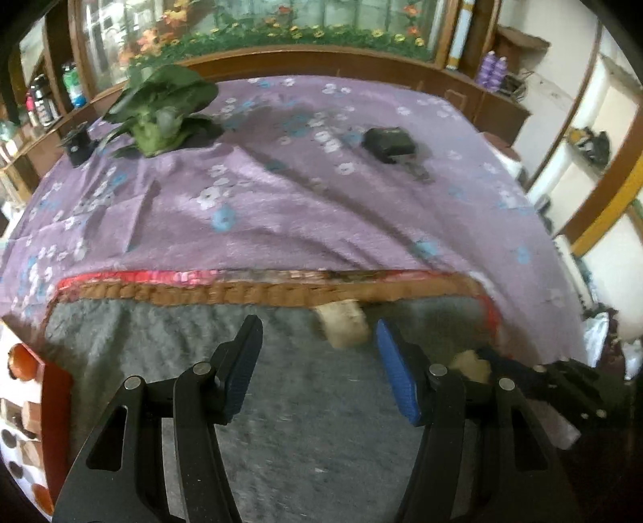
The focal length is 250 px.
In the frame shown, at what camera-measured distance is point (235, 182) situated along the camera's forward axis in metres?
0.20

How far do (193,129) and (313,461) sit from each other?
348mm

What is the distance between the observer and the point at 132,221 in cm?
18.2

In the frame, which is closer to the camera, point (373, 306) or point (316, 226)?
point (373, 306)

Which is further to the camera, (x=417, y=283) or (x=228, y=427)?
(x=417, y=283)

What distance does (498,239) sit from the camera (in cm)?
19.8

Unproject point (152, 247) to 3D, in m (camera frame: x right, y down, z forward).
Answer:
(-0.134, -0.012, 0.166)

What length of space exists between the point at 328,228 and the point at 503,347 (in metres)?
0.16

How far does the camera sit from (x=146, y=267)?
0.499ft

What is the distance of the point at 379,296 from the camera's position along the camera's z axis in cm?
14.9

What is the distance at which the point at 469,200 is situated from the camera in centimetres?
22.4

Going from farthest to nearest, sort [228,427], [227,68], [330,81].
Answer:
[227,68]
[330,81]
[228,427]

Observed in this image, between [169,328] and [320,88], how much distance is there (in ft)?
1.43

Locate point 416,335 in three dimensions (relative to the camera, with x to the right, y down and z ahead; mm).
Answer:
(60, 45, 140)

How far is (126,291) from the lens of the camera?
0.449 ft

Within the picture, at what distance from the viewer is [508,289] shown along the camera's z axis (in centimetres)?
17.0

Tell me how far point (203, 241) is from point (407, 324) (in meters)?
0.15

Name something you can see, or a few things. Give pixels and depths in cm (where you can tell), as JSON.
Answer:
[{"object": "orange fruit", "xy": [22, 360]}, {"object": "grey mat", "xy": [281, 423], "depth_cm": 11.4}, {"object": "leafy greens", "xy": [163, 109], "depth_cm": 18.3}, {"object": "pale cut chunk", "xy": [344, 324], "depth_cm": 12.3}, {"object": "red tray", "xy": [56, 386]}]
